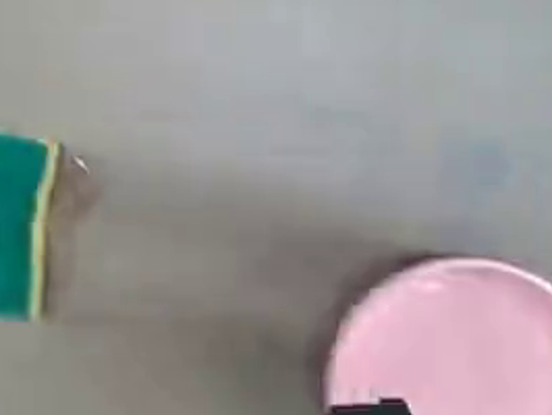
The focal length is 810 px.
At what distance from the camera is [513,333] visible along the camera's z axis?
447 mm

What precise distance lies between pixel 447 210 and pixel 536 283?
0.220ft

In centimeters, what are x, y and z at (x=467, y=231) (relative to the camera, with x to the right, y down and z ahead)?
(10.5, 1.3, 45.6)

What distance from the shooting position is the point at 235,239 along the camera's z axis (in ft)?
1.51

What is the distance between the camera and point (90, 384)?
475 millimetres

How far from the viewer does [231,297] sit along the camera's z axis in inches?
18.33

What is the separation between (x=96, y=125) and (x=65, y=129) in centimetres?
1.9

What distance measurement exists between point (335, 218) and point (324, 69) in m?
0.08

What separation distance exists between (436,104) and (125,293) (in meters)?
0.21

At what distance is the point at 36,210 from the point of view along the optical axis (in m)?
0.45

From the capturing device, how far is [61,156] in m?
0.46

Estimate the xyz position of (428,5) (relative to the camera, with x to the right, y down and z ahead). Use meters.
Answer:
(0.083, -0.111, 0.442)

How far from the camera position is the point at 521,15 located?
1.448 ft

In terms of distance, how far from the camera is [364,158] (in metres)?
0.45

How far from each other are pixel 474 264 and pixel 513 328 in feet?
0.19

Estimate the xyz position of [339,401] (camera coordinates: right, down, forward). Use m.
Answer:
(0.033, 0.103, 0.440)

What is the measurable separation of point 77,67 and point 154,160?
2.76 inches

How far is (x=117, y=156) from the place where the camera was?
45.8cm
